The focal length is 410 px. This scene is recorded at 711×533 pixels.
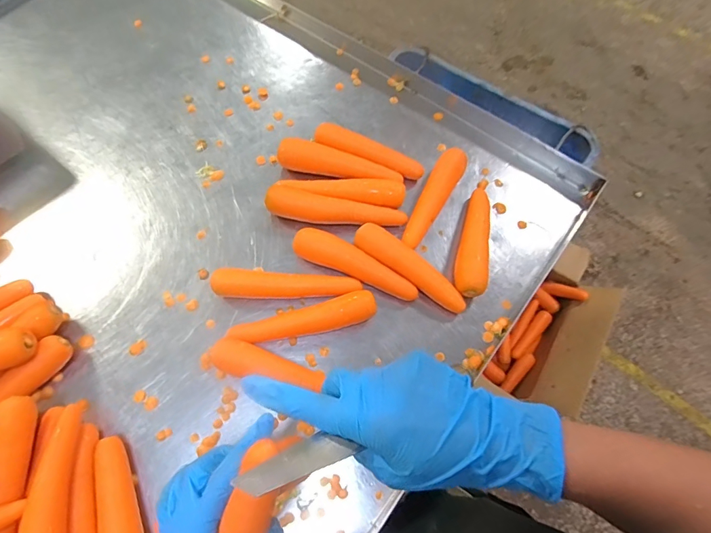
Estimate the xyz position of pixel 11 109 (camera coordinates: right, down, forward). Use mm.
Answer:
(-584, -266, 643)

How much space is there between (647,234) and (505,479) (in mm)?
1598

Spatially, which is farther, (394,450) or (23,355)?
(23,355)

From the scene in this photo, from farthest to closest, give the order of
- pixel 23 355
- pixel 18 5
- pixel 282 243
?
pixel 18 5
pixel 282 243
pixel 23 355

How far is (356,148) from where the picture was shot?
0.629 metres

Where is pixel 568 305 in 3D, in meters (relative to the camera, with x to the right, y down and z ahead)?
(0.635, 0.117, 1.276)

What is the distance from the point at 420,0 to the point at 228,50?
5.356 ft

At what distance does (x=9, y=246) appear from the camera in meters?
0.572

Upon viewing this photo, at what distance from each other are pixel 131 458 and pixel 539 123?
1117 millimetres

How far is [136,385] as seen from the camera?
49.9cm

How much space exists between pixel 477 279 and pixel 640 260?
1270 millimetres

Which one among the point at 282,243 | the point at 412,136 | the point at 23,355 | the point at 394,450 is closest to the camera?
the point at 394,450

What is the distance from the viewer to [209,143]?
0.650 metres

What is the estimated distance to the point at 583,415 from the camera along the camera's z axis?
4.335ft

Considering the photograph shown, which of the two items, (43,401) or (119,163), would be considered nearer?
(43,401)

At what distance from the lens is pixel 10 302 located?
1.646 ft

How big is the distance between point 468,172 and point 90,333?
1.950 ft

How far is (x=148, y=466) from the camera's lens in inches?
18.14

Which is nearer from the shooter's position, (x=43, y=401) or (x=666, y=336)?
(x=43, y=401)

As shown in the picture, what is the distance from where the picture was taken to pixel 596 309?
1173 mm

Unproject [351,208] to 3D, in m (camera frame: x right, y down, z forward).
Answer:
(-0.008, -0.084, 0.587)

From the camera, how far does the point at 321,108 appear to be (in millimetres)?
689

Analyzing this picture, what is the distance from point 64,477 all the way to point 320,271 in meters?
0.378
